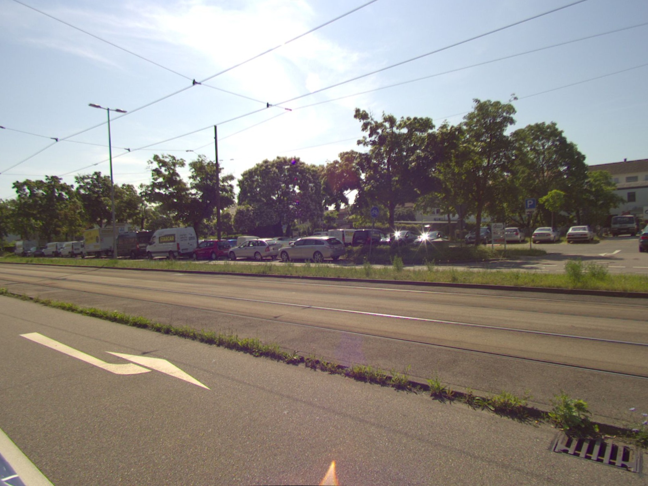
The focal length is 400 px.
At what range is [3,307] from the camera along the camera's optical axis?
413 inches

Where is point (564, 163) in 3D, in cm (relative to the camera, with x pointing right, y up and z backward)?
(2635, 853, -4630)

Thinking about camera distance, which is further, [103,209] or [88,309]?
[103,209]

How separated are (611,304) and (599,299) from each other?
507 millimetres

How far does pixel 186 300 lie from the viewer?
409 inches

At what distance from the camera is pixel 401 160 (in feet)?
76.0

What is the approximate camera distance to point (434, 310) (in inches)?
310

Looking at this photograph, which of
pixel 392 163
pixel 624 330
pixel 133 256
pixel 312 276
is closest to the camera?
pixel 624 330

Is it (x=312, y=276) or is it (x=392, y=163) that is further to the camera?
(x=392, y=163)

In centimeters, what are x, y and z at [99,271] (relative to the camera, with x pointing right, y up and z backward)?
(-1324, -166, -2294)

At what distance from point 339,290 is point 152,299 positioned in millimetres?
5251

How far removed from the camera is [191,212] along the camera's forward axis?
35402mm

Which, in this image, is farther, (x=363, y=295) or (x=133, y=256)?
(x=133, y=256)

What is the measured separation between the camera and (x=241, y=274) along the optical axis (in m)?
16.1

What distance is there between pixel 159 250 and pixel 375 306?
2966 centimetres

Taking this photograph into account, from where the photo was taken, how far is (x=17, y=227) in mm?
67368

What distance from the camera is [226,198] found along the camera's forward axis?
35.7m

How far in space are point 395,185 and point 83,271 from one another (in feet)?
64.5

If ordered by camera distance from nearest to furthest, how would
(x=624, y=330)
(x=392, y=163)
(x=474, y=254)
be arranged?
1. (x=624, y=330)
2. (x=474, y=254)
3. (x=392, y=163)

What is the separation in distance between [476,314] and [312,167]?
57.9m

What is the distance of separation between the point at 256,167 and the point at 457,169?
45144 mm

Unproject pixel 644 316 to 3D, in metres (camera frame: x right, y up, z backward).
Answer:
(5.26, -1.17, -7.04)

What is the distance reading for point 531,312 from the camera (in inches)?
300
